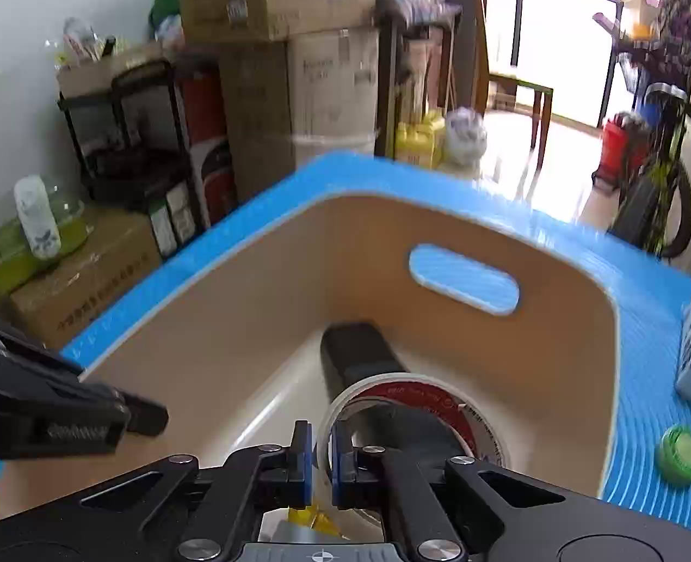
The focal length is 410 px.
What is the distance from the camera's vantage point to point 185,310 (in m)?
0.199

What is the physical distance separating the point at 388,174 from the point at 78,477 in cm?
52.7

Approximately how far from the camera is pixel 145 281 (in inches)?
15.43

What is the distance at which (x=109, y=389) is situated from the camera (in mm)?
154

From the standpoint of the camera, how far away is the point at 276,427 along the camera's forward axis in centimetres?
26.0

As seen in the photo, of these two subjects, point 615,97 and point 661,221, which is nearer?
point 661,221

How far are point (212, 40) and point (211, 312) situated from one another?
0.857 m

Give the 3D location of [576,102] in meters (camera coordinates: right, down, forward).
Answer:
(1.725, -1.401, 2.498)

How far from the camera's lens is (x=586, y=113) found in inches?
98.57

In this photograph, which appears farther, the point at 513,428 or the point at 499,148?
the point at 499,148

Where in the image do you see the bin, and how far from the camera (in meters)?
[216,305], 0.218 meters

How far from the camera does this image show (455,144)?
1662 millimetres

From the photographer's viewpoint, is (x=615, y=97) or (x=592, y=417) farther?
(x=615, y=97)

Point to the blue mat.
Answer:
(650, 337)

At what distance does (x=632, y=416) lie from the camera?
0.265 m

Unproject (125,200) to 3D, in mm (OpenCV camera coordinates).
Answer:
(-592, -238, 988)

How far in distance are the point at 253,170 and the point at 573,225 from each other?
86.1cm

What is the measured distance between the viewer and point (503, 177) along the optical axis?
1708mm

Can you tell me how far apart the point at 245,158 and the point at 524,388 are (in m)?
1.015
